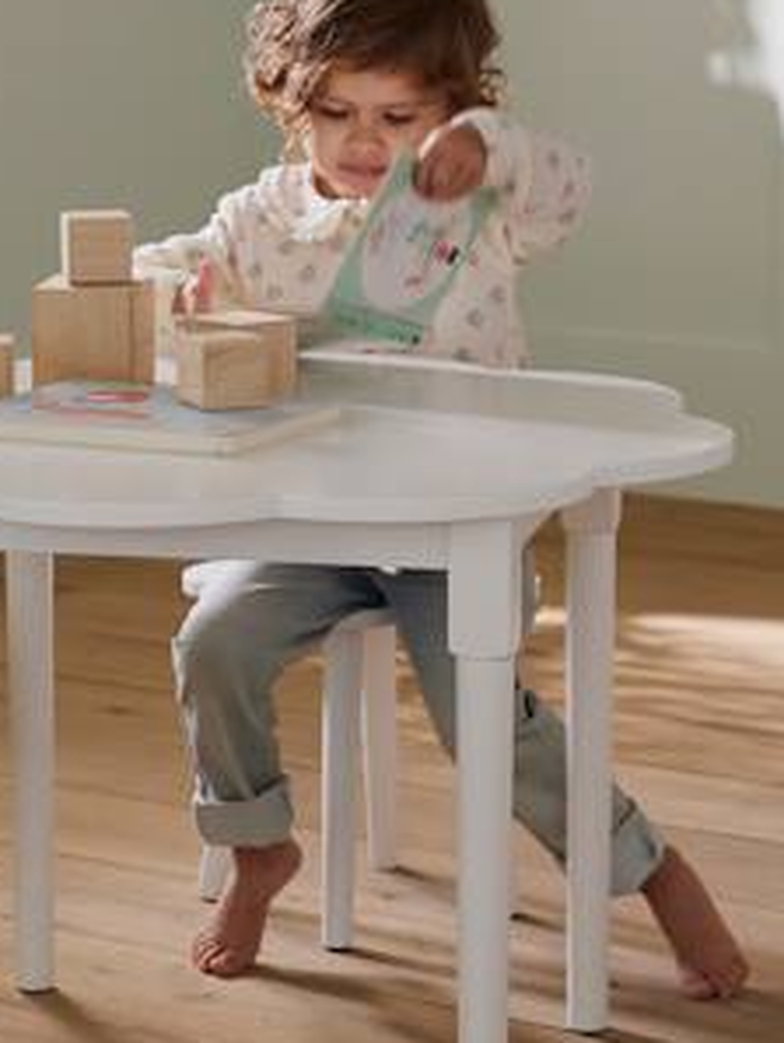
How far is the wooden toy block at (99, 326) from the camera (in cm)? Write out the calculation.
Opposite edges: (29, 332), (155, 332)
Physical size ~ 9.6 cm
Apparent size = 155 - 29 = 126 px
Focal length ~ 3330 px
Distance = focal length * physical size / apparent size = 3330 * 9.6 / 126 = 253.7 cm
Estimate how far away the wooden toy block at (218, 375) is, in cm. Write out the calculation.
Opposite edges: (174, 370), (271, 370)
Physical size ~ 7.1 cm
Apparent size = 271 - 174 = 97 px
Distance = focal length * physical size / apparent size = 3330 * 7.1 / 97 = 243.7 cm
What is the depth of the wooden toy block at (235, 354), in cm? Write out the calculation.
Opposite edges: (173, 360), (298, 360)
Physical size ~ 9.3 cm
Apparent size = 298 - 173 = 125 px
Distance = focal length * physical size / apparent size = 3330 * 9.3 / 125 = 247.8 cm
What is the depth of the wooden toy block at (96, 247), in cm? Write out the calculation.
Opposite edges: (96, 209), (96, 286)
Physical size ~ 5.9 cm
Apparent size = 286 - 209 = 77 px
Distance = focal length * physical size / apparent size = 3330 * 5.9 / 77 = 255.2 cm
